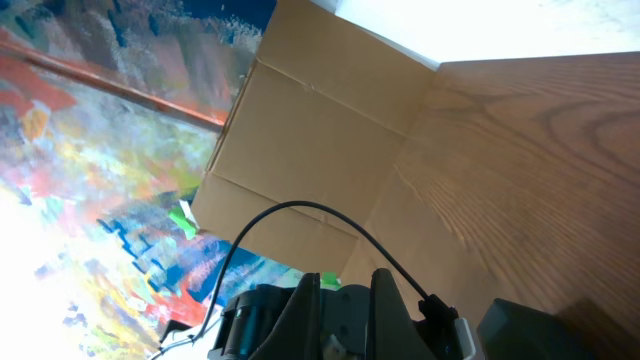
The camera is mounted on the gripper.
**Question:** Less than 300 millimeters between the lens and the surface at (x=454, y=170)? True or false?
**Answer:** False.

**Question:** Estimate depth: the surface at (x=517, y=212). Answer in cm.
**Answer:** About 49.8 centimeters.

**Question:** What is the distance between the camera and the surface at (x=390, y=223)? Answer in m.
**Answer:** About 0.926 meters.

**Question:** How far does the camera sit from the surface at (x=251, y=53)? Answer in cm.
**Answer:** About 96.0 centimeters.

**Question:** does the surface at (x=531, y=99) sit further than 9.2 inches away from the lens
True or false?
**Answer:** True.

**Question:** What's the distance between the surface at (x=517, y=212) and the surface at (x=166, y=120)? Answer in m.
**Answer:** About 0.965 meters.

